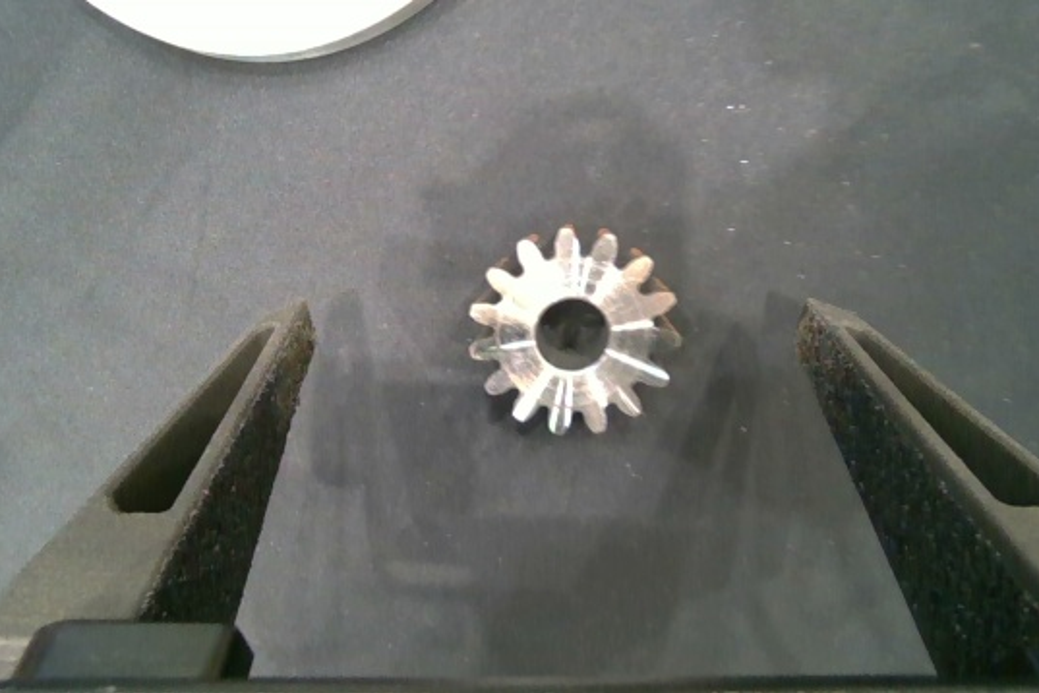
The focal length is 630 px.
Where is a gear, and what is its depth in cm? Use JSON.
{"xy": [571, 341], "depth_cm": 14.5}
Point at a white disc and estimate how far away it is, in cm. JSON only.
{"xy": [308, 31], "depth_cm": 13.8}
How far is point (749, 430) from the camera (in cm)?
15.1
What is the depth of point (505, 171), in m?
0.145
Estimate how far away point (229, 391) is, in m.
0.098
